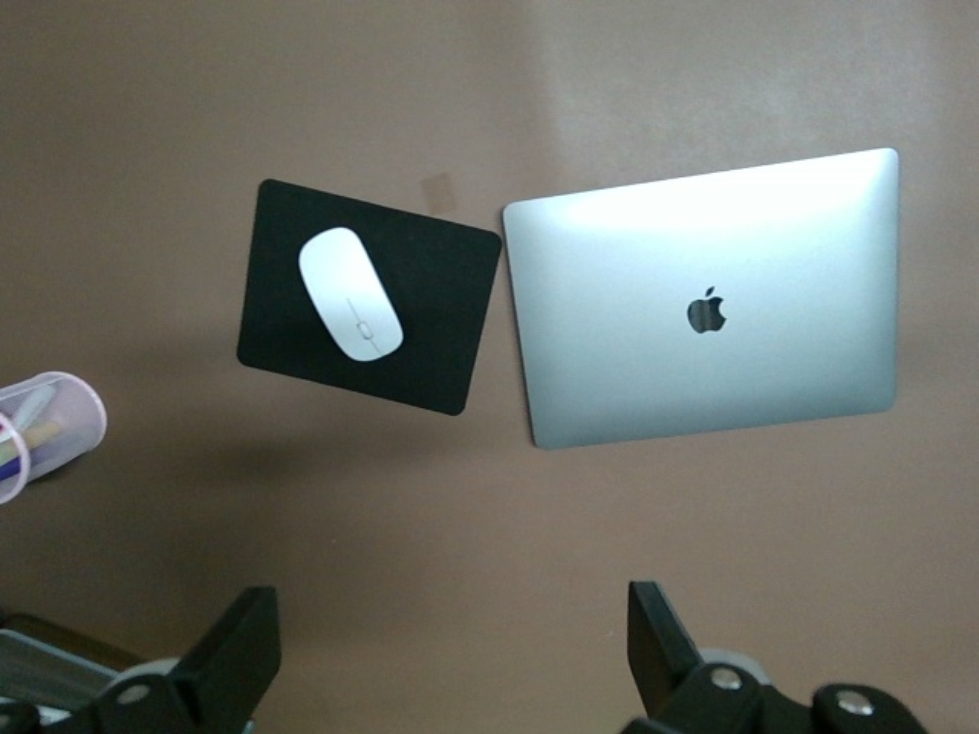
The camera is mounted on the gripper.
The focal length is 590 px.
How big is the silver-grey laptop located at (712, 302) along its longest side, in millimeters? 303 millimeters
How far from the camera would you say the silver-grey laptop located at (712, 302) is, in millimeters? 479 millimeters
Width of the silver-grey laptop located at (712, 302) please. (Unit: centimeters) 20.8 centimeters
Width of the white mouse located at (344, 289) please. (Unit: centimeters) 5.4 centimeters
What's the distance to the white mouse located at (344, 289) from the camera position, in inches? 18.8 inches
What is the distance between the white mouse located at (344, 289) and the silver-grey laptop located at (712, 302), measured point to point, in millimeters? 297 millimeters
